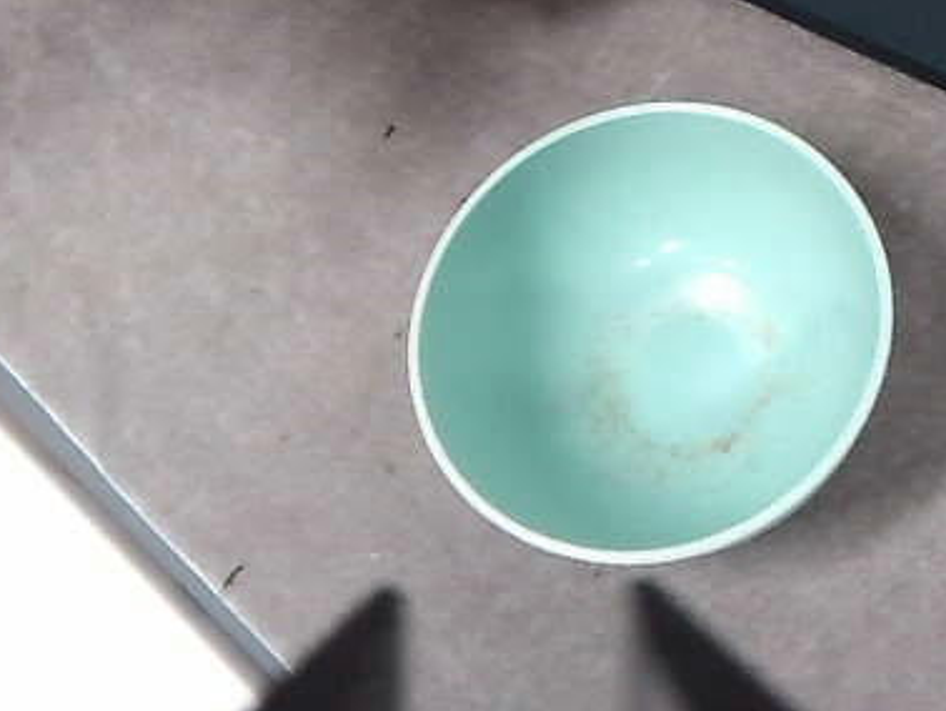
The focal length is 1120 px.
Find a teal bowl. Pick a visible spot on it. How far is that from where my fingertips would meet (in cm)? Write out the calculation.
Where the fingertips would meet: at (519, 620), depth ~ 12.3 cm
Teal bowl: at (649, 346), depth ~ 33.0 cm
Forward = object depth - fingertip depth = 33.0 - 12.3 = 20.7 cm
Right of the fingertips ~ 4.0 cm
Down from the fingertips ~ -3.1 cm
Straight-line distance = sqrt(forward**2 + right**2 + down**2) = sqrt(20.7**2 + 4.0**2 + (-3.1)**2) = 21.3 cm
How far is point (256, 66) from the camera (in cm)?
42.6
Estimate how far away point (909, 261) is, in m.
0.314
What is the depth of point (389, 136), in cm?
39.3
